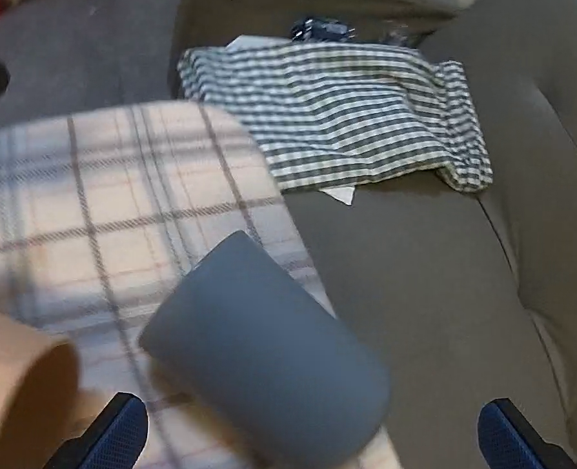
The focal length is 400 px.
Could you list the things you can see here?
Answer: I can see a grey-blue cup-like object, part of a tan rounded object, a plaid cloth, a checked cloth, a grey-brown couch and two dark gripper tips.
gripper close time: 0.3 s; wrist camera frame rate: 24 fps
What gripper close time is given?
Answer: The gripper close time is given as 0.3 s.
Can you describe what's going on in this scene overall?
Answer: A grey-blue, cup-like object lies on a pale plaid cloth, with part of a tan, rounded object at the left edge. Beside the plaid surface is a grey-brown couch with a checked cloth on it. Two dark gripper tips poke in at the bottom of the view.
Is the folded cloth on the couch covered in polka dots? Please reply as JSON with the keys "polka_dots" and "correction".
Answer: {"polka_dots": false, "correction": "The cloth has a dark and white checked pattern, not polka dots."}
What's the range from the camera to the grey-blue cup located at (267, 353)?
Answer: 14.4 cm.
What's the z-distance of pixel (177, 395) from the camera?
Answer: 18.3 cm.
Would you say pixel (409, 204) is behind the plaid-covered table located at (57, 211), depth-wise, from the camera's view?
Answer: Yep.
